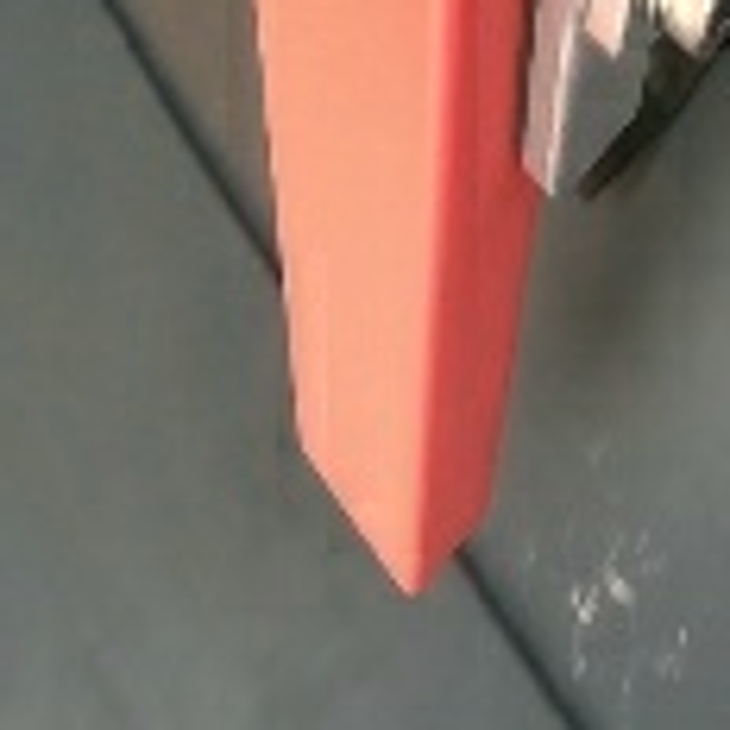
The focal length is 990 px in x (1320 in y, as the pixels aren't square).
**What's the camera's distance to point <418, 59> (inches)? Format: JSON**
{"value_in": 5}

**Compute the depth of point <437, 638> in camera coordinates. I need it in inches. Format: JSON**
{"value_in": 15}

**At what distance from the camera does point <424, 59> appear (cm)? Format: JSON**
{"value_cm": 11}

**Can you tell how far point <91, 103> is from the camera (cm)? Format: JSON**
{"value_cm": 44}

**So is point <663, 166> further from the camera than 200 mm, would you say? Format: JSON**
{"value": true}

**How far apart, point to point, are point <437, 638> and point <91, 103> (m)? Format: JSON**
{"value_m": 0.23}

